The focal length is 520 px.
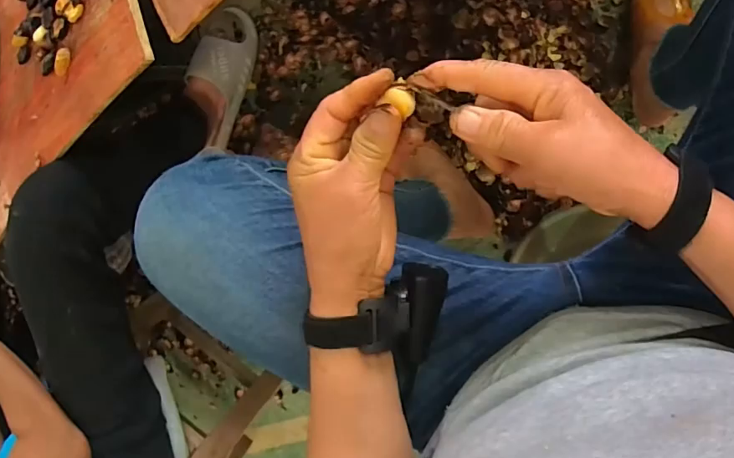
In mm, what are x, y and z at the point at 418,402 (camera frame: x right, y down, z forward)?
(40, 144, 410)

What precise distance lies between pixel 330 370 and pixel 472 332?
129 mm

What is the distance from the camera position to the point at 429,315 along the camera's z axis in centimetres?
36.3

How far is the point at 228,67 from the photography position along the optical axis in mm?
787

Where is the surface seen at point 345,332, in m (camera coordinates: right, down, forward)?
(-0.015, 0.065, 0.323)

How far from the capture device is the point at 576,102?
241mm

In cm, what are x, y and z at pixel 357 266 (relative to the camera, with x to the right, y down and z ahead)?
(-0.6, 2.2, 30.9)

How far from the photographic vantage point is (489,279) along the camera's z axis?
0.411 m

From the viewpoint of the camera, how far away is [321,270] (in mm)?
312

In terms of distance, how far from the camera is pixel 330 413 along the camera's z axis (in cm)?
33.1

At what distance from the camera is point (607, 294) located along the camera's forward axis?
0.353 metres

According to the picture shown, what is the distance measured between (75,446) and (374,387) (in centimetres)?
42.1

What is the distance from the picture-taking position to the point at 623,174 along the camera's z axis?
0.233 meters

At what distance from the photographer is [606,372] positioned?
0.867 feet
